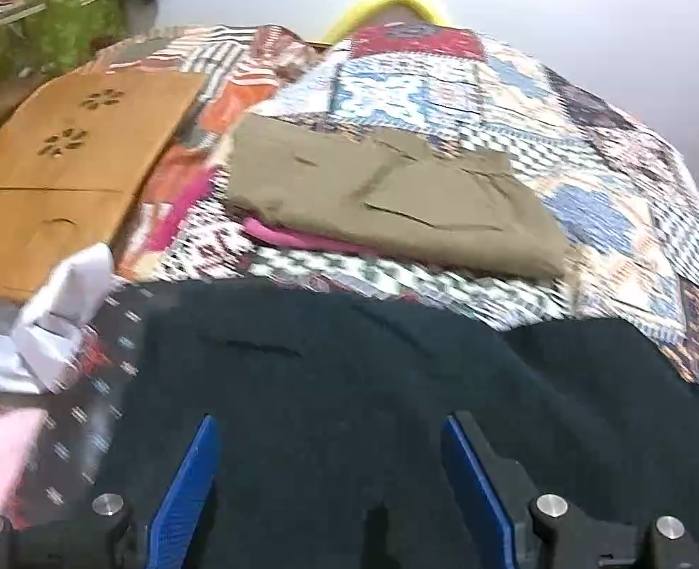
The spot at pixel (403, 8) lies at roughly 124.7 centimetres from the camera.
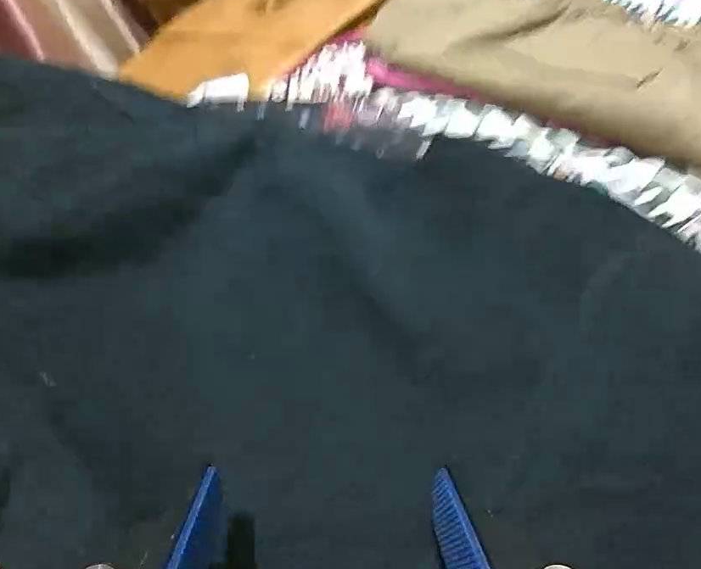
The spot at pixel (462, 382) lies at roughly 14.9 centimetres from the camera.
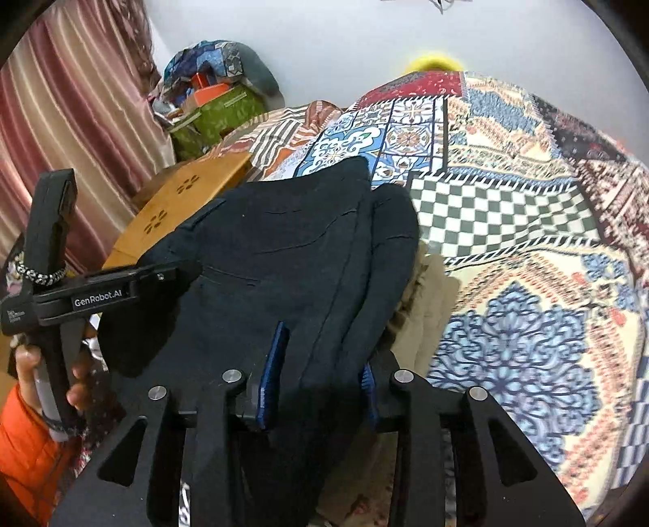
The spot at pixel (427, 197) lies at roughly 24.1 centimetres from the camera.
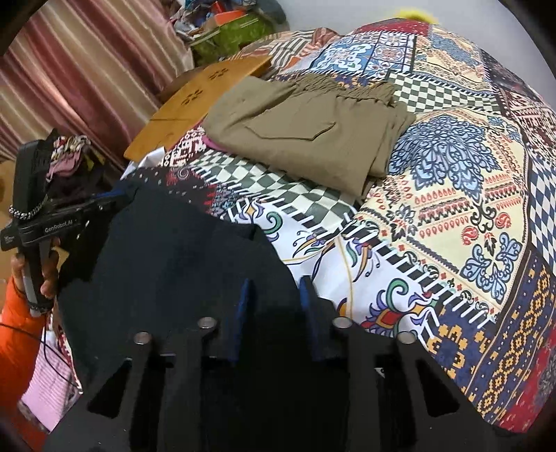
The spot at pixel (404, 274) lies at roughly 12.1 centimetres from the camera.
